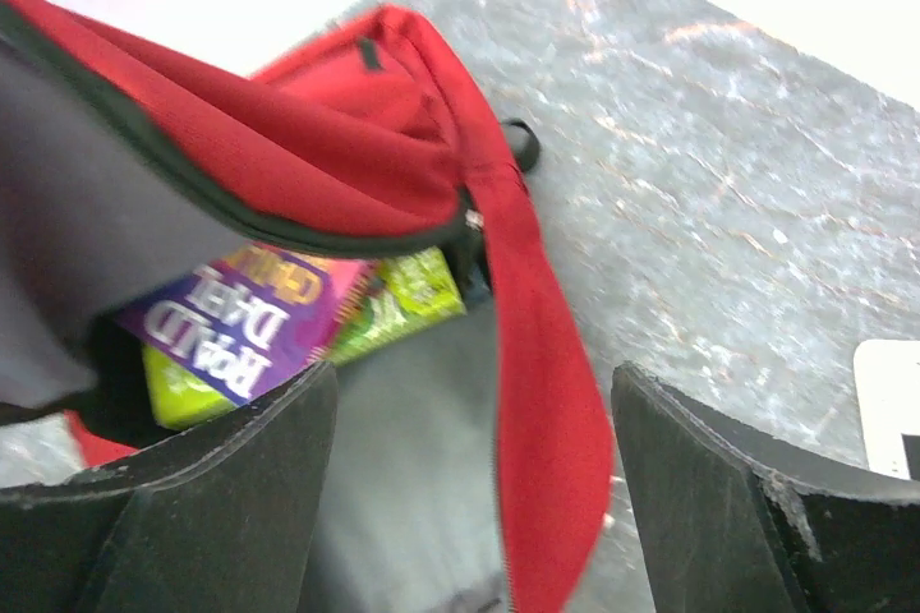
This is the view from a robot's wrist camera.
Left or right: which lateral move takes the gripper toward the bag at column 187, row 165?
Answer: Left.
Robot gripper question: is the purple Roald Dahl book at column 244, row 319 more than 50 centimeters from the fingertips in a straight line? Return a boolean.
Answer: False
To end up at the purple Roald Dahl book at column 244, row 319, does the bag at column 187, row 165 have to move farther from the camera or closer to it?
Answer: Farther.
Taking the purple Roald Dahl book at column 244, row 319 as the starting point, is the bag at column 187, row 165 up or down in the frame?
Answer: Up.
